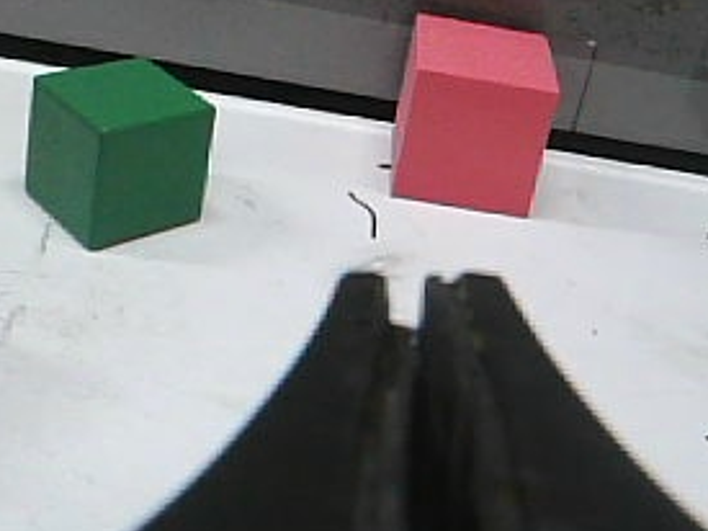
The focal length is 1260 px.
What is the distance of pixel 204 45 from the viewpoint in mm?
581

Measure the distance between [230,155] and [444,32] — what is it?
10.5cm

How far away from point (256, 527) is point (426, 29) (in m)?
0.470

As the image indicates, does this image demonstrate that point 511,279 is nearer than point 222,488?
No

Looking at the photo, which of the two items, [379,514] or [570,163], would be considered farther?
[570,163]

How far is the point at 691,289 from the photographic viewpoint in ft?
1.661

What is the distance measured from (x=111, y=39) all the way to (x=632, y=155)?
0.251 metres

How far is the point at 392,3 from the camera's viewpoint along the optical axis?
556 mm

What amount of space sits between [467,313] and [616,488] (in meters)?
0.030

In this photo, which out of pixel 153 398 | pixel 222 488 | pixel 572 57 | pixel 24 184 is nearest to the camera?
pixel 222 488

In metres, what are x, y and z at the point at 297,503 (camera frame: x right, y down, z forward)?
(-0.003, 0.014, 0.080)

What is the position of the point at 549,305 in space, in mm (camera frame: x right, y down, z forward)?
(74, 15, 479)

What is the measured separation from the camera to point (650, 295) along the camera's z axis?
19.59 inches

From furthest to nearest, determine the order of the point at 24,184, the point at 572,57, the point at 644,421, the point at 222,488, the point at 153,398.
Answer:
the point at 572,57 → the point at 24,184 → the point at 644,421 → the point at 153,398 → the point at 222,488

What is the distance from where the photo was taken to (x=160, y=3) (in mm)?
570

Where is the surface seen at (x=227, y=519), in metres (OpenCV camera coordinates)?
(-0.007, 0.015, 0.078)

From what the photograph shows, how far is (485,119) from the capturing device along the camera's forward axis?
19.87 inches

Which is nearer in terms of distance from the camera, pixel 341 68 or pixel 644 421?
pixel 644 421

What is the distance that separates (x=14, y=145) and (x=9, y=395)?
15.1 cm

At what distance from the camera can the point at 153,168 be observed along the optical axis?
0.457m

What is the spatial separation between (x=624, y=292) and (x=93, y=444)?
8.55 inches

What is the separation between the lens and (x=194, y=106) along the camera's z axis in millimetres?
458

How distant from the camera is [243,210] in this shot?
500mm
